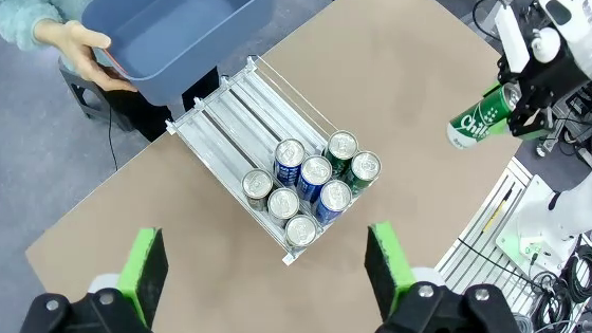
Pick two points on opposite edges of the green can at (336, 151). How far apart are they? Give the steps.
True span ≈ 4.7 cm
Edge pixels: (327, 146), (351, 160)
Span in pixels = √((351 - 327)² + (160 - 146)²) = 28 px
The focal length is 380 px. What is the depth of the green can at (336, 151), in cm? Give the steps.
Distance = focal length · true span / span in pixels = 380 · 4.7 / 28 = 63.8 cm
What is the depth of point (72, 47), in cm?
52.6
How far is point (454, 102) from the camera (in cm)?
82.9
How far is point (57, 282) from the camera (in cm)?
65.1
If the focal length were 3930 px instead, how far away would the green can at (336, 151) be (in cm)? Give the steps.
Distance = focal length · true span / span in pixels = 3930 · 4.7 / 28 = 659.7 cm
